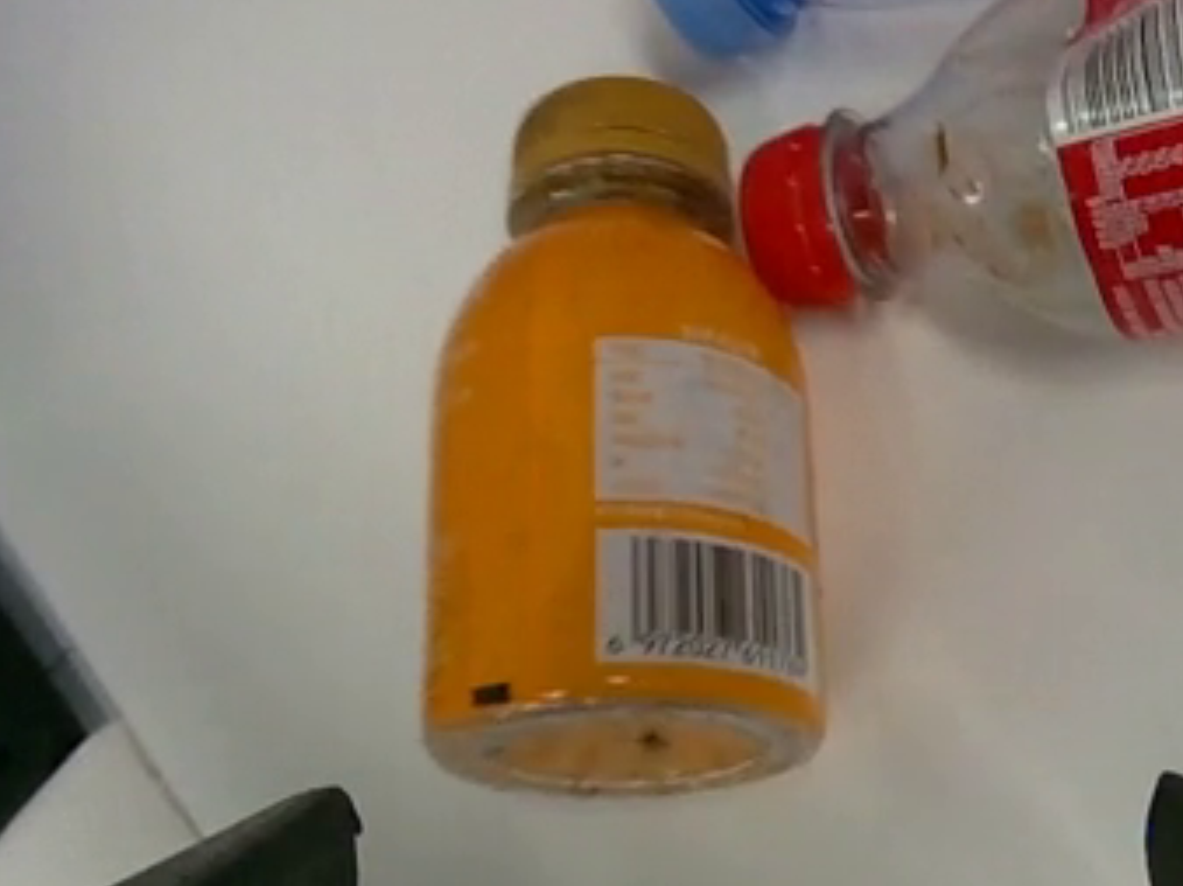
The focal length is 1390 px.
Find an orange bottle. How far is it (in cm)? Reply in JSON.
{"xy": [624, 628], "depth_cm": 19.1}
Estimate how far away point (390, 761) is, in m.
0.285
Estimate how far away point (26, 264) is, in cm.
32.7
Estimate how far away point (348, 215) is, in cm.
29.5
